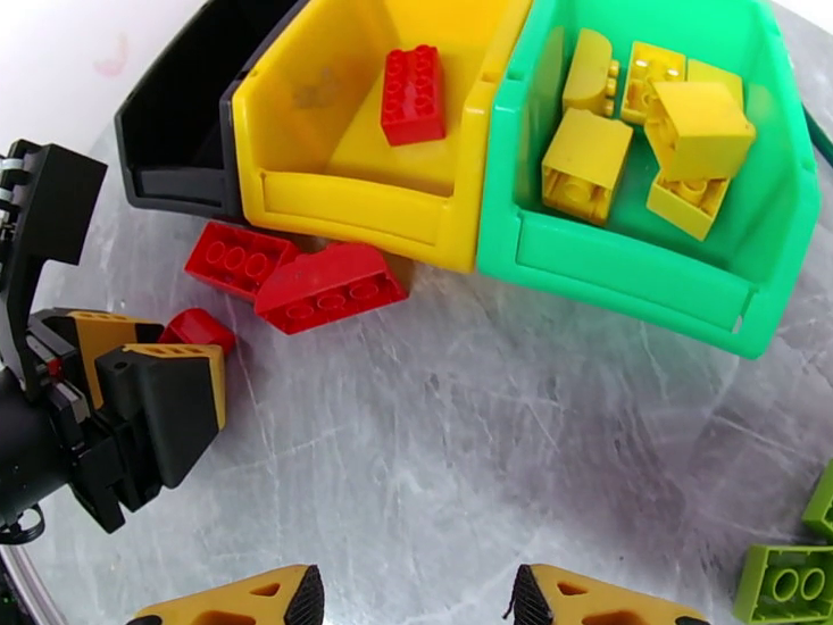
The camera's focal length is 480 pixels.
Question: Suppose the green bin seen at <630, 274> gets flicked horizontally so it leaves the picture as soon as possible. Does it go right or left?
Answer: right

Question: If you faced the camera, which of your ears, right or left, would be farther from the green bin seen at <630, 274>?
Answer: right

